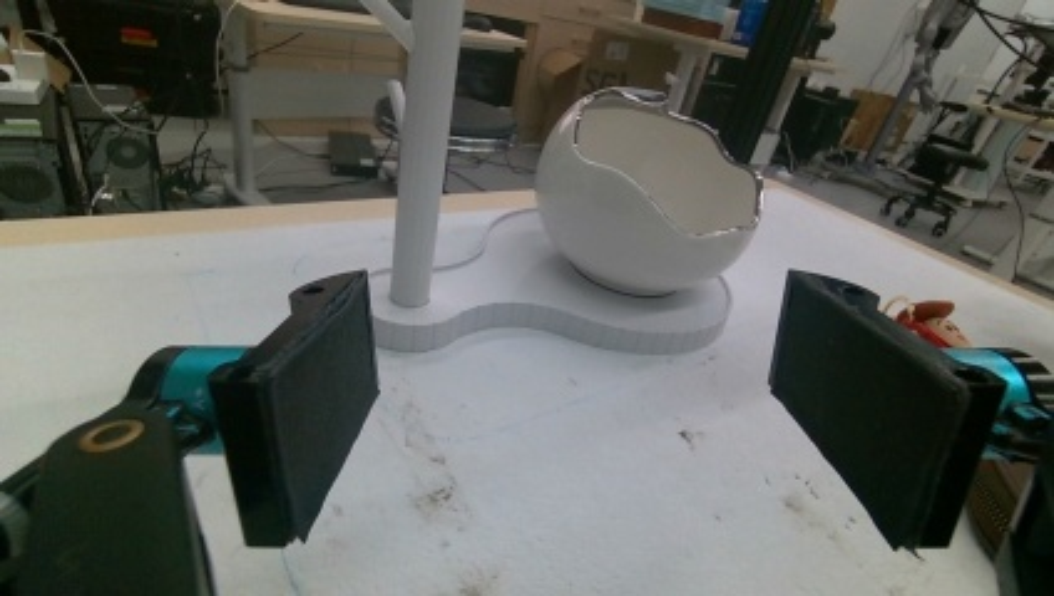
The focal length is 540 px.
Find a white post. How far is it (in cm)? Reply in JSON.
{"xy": [411, 237], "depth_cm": 25.5}
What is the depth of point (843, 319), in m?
0.086
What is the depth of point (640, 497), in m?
0.214
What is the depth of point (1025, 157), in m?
3.285
